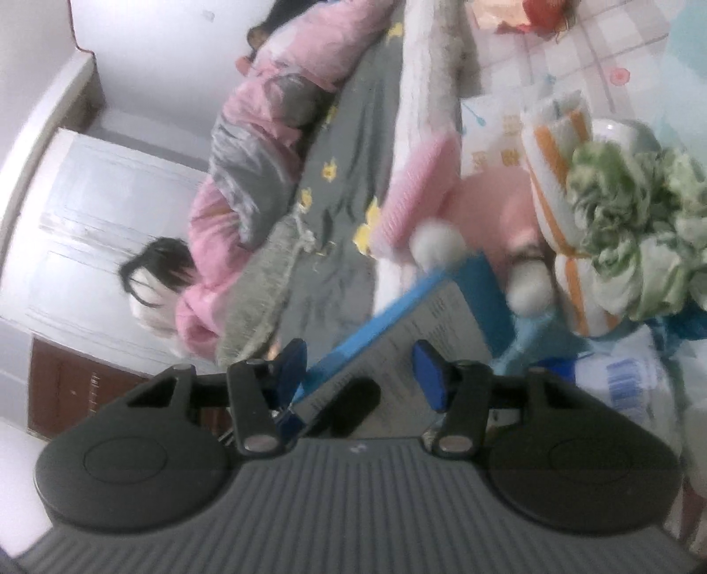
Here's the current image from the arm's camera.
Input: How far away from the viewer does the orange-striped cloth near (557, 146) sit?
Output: 0.12 m
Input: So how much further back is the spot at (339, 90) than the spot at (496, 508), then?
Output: 0.84 m
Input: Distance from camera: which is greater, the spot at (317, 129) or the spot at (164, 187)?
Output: the spot at (164, 187)
